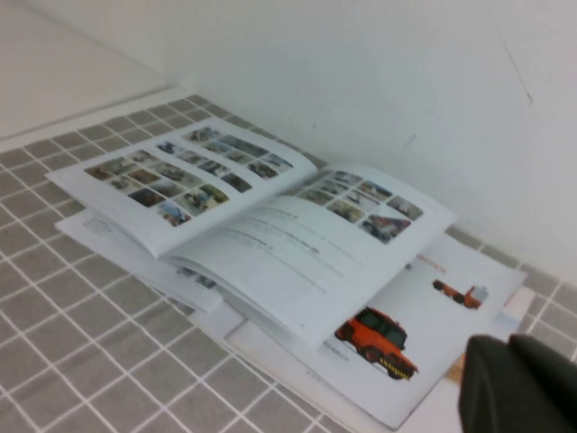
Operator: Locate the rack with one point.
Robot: no rack in this image
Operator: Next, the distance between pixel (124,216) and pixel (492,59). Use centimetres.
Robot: about 42.2 centimetres
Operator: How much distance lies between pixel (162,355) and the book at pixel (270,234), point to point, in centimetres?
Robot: about 15.9 centimetres
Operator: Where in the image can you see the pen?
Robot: not in this picture
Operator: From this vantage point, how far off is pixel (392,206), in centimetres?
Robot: about 62.4 centimetres
